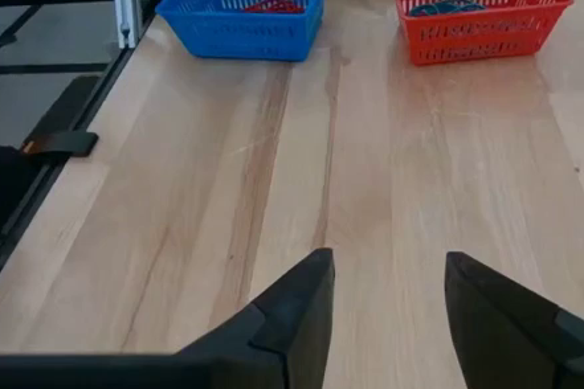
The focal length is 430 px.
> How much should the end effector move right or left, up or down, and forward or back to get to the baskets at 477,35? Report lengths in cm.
right 10.3 cm; up 5.3 cm; forward 31.9 cm
